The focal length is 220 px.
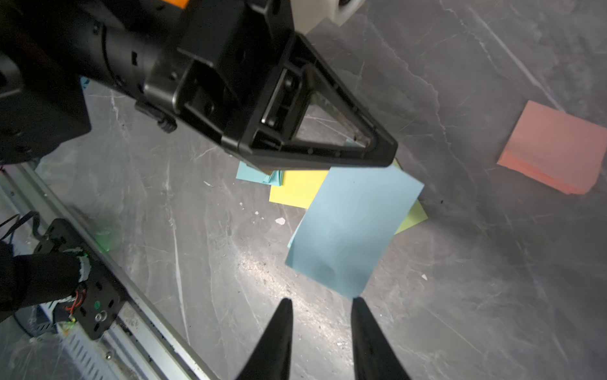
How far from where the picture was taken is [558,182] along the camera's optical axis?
0.643 feet

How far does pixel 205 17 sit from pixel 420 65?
270mm

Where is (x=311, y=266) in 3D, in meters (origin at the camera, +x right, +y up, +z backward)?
(0.005, -0.040, -0.125)

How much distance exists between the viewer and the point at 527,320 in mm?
195

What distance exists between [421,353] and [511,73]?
0.993ft

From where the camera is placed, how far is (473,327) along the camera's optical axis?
0.678 ft

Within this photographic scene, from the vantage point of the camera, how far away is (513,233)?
0.209 metres

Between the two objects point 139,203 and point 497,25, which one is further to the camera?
point 139,203

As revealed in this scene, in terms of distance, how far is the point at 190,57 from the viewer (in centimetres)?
8.2

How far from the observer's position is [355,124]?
0.399ft

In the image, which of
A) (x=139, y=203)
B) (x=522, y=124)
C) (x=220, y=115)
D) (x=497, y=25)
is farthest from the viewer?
(x=139, y=203)

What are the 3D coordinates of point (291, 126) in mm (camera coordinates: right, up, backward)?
(-6, 34, -126)

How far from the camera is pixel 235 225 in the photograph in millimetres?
302

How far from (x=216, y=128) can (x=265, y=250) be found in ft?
0.671

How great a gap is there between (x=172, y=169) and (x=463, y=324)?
0.418 meters

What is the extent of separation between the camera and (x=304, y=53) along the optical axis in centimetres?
11.3

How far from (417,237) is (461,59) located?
0.206 metres

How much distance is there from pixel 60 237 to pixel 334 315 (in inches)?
17.88

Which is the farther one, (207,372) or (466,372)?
(207,372)

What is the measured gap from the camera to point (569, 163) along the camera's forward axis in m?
0.199

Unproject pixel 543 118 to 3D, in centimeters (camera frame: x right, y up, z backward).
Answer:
(25.4, 7.1, -21.3)

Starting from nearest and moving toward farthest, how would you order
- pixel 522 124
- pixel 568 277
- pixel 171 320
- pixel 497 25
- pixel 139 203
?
pixel 568 277, pixel 522 124, pixel 497 25, pixel 171 320, pixel 139 203

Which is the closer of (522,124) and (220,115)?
(220,115)
